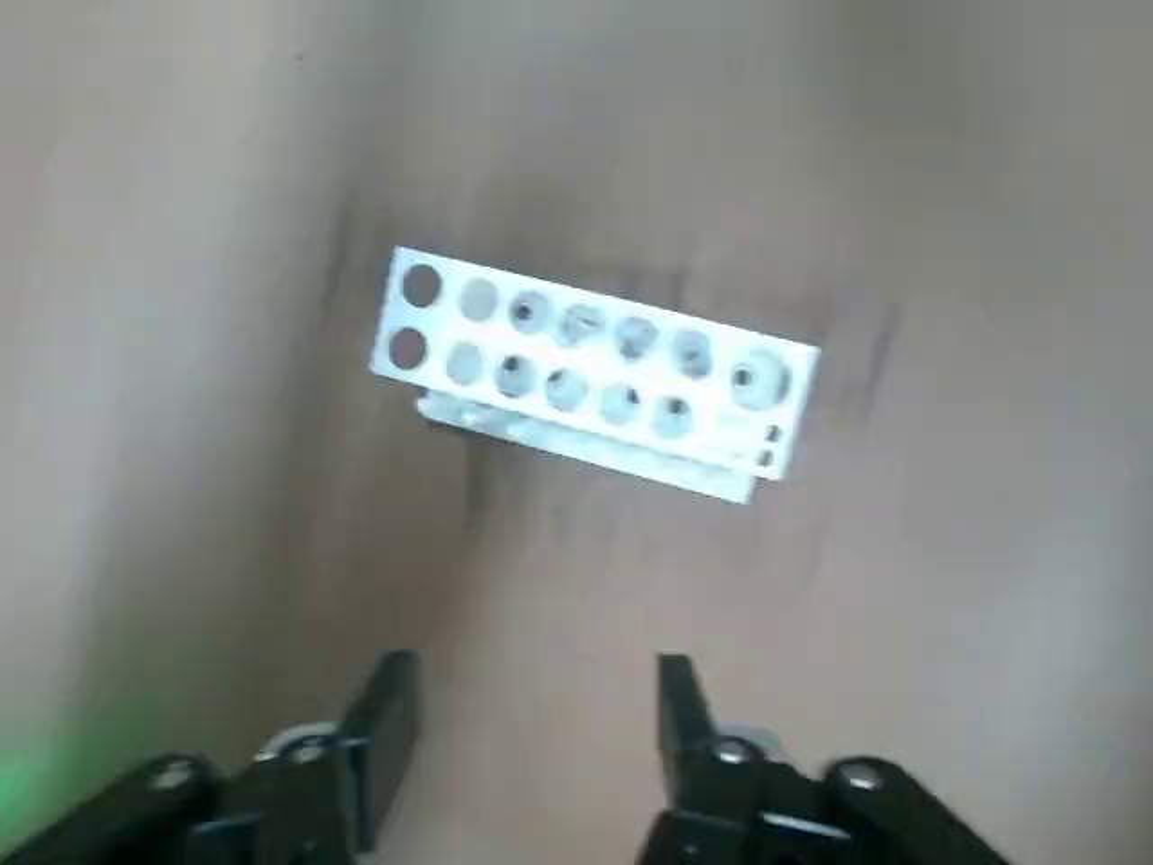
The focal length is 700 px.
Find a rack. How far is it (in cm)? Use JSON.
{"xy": [595, 370], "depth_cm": 36.0}
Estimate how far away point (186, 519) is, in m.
0.501
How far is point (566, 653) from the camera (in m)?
0.470
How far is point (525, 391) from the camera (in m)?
0.365
